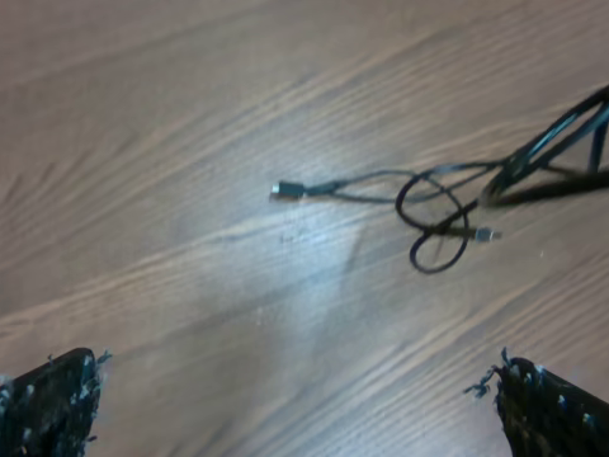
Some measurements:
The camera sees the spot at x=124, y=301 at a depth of 37.7 centimetres.
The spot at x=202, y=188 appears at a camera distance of 39.9 centimetres.
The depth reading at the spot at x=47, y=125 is 39.8 centimetres.
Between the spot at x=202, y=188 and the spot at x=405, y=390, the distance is 27.1 centimetres.
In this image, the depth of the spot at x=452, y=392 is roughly 38.6 centimetres.
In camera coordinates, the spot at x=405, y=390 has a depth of 38.3 centimetres.
